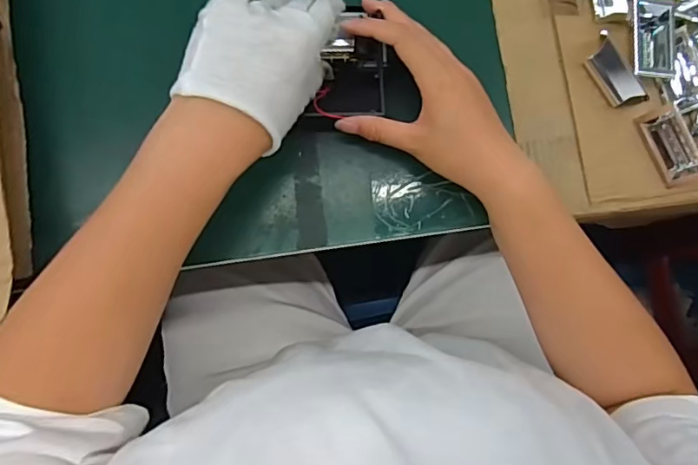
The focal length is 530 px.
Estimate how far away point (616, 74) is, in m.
0.417
